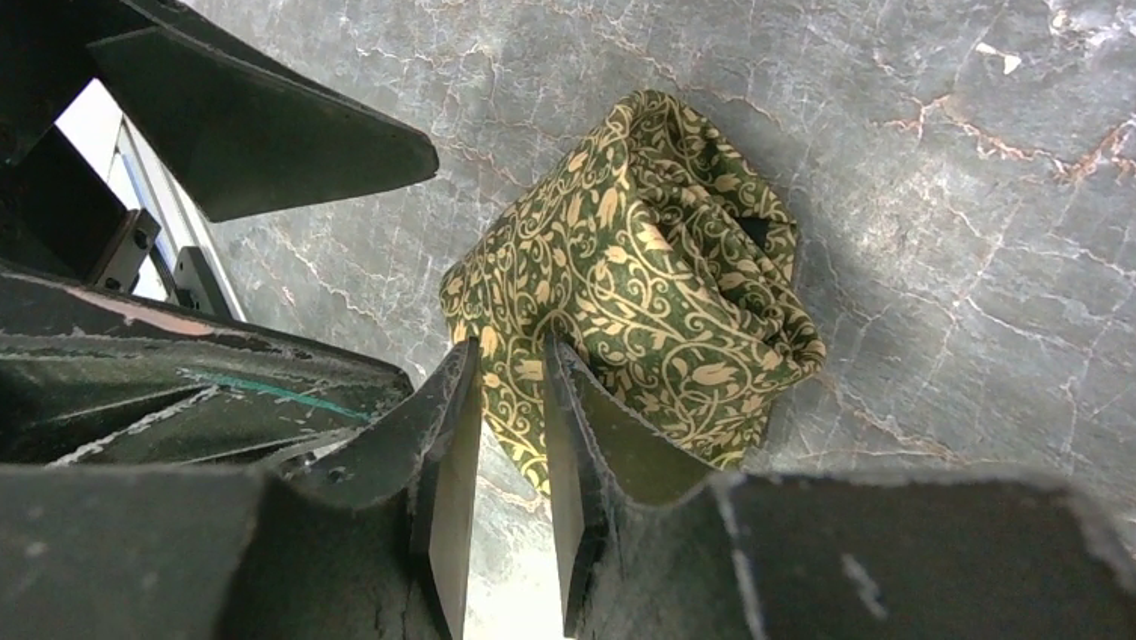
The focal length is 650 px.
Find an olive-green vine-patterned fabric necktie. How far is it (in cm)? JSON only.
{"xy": [635, 258], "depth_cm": 12.3}
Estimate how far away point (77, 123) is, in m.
0.555
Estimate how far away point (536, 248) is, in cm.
14.6
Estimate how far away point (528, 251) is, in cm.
14.8
